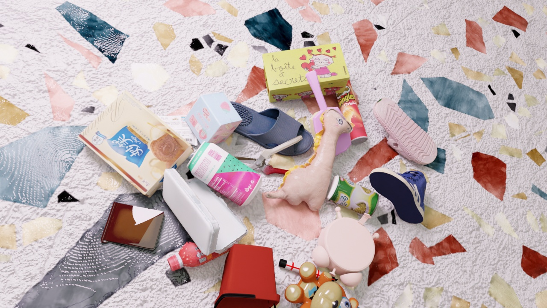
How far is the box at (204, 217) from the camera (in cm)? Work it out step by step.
Edges: (165, 169), (230, 247)
Actual size ≈ 21.7 cm
Size in pixels = √((230 - 165)² + (247 - 169)²) = 102 px
Focal length ≈ 390 px
Depth = focal length · actual size / size in pixels = 390 · 21.7 / 102 = 83.0 cm
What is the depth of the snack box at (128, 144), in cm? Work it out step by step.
Edges: (107, 106), (177, 167)
Actual size ≈ 21.4 cm
Size in pixels = √((177 - 107)² + (167 - 106)²) = 93 px
Depth = focal length · actual size / size in pixels = 390 · 21.4 / 93 = 89.7 cm
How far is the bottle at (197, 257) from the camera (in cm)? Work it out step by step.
Edges: (168, 261), (229, 249)
Actual size ≈ 13.5 cm
Size in pixels = √((229 - 168)² + (261 - 249)²) = 62 px
Depth = focal length · actual size / size in pixels = 390 · 13.5 / 62 = 84.9 cm
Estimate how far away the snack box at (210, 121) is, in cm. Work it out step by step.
Edges: (199, 97), (226, 138)
Actual size ≈ 12.2 cm
Size in pixels = √((226 - 199)² + (138 - 97)²) = 49 px
Depth = focal length · actual size / size in pixels = 390 · 12.2 / 49 = 97.1 cm
